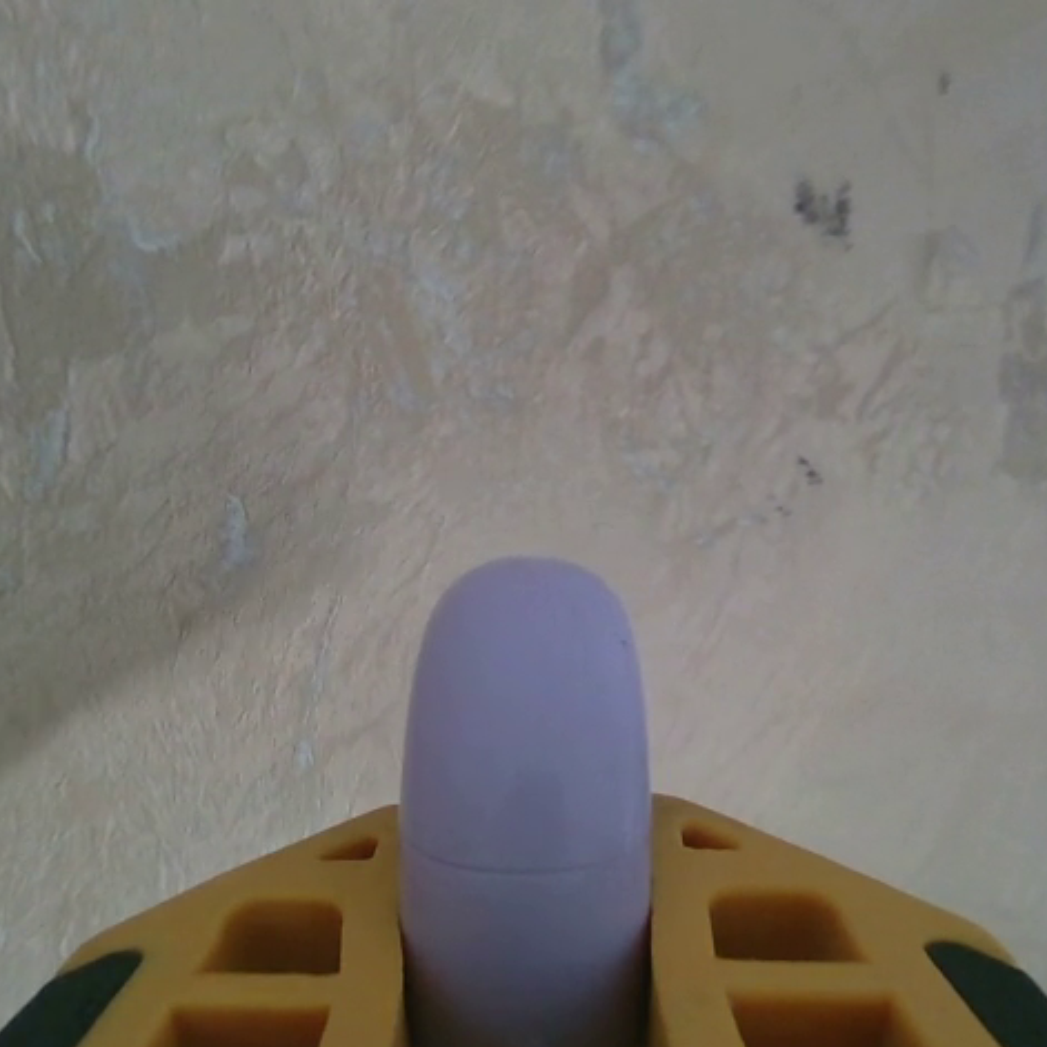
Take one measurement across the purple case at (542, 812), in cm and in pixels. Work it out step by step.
True size ≈ 1.9 cm
Edge pixels: (401, 812), (650, 812)
Size in pixels = 650 - 401 = 249 px
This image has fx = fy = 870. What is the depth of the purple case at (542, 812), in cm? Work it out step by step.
Distance = focal length · true size / size in pixels = 870 · 1.9 / 249 = 6.6 cm
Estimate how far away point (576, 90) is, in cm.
17.7
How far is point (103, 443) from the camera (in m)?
0.12
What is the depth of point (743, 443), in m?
0.21
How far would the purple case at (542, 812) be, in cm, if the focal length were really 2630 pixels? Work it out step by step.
Distance = focal length · true size / size in pixels = 2630 · 1.9 / 249 = 20.1 cm
